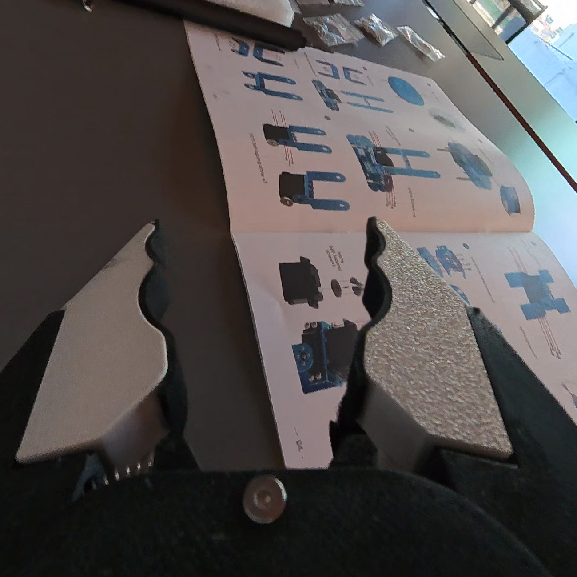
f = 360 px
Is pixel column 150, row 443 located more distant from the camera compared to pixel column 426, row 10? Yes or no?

No.

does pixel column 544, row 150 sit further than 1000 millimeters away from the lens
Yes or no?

No.

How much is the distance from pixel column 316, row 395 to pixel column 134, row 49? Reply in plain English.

Just about 242 millimeters.

